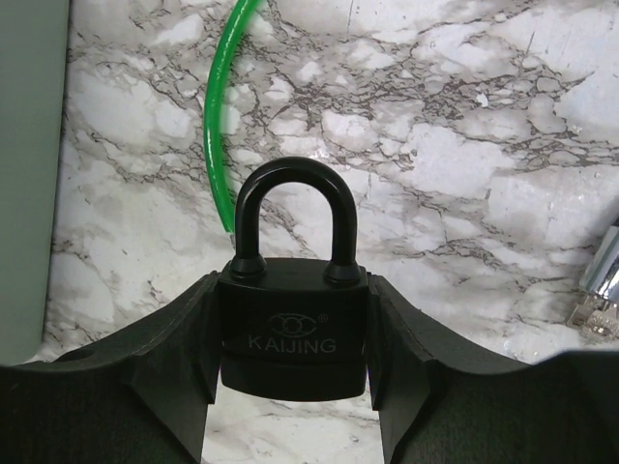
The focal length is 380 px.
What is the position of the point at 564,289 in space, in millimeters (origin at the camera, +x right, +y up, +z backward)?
(154, -32, -230)

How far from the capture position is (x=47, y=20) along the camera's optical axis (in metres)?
0.276

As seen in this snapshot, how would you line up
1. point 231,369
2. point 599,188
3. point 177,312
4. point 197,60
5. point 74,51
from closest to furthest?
point 177,312 → point 231,369 → point 599,188 → point 197,60 → point 74,51

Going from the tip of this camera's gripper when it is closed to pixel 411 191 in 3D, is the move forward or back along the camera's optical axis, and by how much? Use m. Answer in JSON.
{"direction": "forward", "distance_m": 0.098}

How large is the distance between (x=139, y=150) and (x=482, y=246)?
0.262 meters

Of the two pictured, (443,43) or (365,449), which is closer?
(443,43)

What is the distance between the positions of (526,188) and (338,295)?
16.8cm

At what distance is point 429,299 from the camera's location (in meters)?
0.252

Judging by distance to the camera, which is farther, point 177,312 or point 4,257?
point 4,257

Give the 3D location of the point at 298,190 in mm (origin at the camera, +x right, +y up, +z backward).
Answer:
(-10, 32, -267)

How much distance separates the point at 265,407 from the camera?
11.66 inches

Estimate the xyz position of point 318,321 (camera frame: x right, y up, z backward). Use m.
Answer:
(0.002, -0.028, -0.126)

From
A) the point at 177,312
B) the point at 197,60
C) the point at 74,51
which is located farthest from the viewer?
the point at 74,51

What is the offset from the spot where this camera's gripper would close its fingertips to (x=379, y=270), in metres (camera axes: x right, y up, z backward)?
(0.052, -0.004, -0.110)

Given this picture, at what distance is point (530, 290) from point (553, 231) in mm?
39

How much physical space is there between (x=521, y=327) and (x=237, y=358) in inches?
7.56

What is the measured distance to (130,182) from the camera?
30.3 centimetres

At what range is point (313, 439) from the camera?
0.947 feet

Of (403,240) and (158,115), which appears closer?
(403,240)

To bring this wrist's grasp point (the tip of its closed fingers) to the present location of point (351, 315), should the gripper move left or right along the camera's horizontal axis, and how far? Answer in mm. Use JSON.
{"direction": "right", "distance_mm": 20}

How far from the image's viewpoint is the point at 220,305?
0.429ft

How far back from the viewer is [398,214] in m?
0.251

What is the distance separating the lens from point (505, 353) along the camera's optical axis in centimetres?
24.4

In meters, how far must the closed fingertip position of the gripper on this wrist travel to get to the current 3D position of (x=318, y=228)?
0.120

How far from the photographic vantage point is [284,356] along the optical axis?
0.430 ft

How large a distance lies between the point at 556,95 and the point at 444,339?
20.5 cm

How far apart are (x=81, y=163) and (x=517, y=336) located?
0.355 metres
